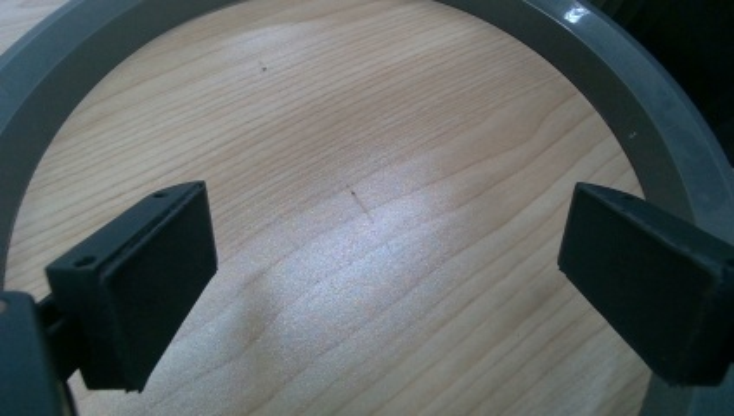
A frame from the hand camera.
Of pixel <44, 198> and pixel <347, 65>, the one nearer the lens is pixel <44, 198>.
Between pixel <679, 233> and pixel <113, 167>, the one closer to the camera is pixel <679, 233>.
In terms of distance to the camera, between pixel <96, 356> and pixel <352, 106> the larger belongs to pixel <352, 106>.
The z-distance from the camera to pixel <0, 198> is 12.4cm.
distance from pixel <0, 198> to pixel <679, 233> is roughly 18.7cm
